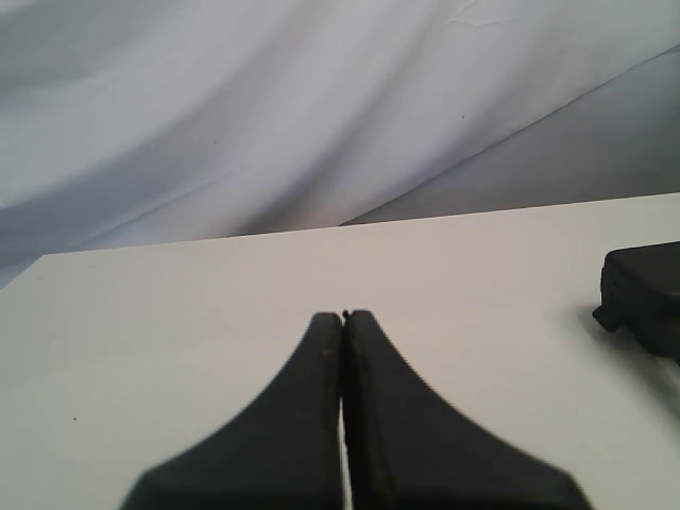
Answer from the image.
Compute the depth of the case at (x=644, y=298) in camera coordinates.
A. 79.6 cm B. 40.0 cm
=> B.
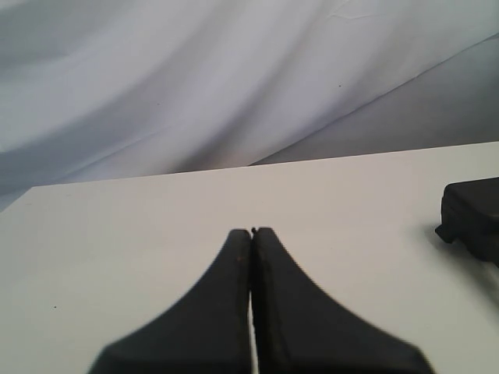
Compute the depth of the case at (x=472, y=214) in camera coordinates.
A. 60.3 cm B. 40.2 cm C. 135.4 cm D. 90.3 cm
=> B.
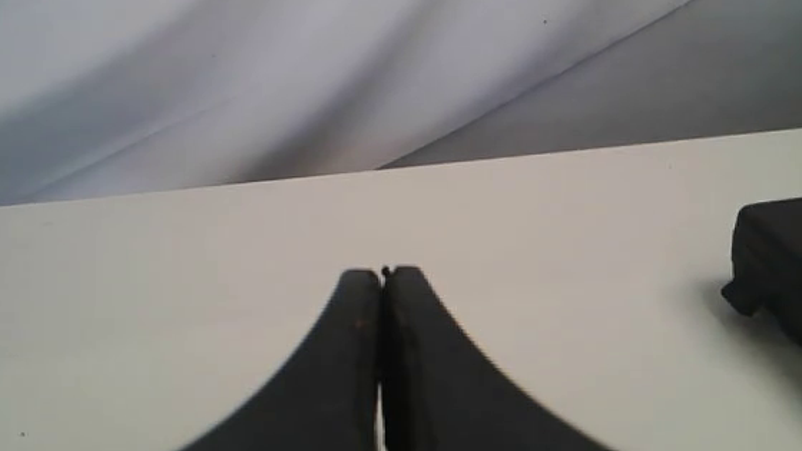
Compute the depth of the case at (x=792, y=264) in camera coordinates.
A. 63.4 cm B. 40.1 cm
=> B.
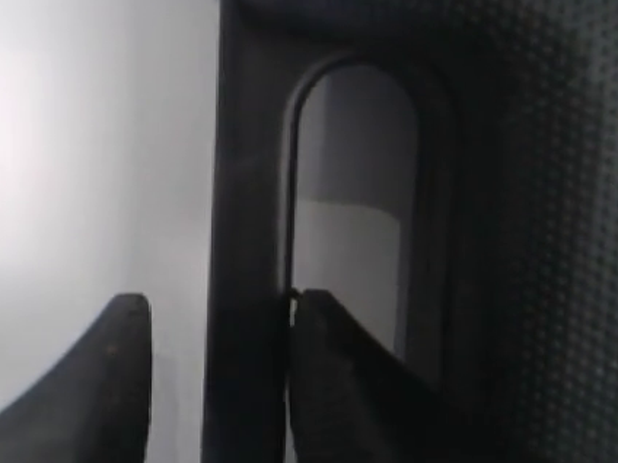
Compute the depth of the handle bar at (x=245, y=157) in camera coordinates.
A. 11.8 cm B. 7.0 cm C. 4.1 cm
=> A.
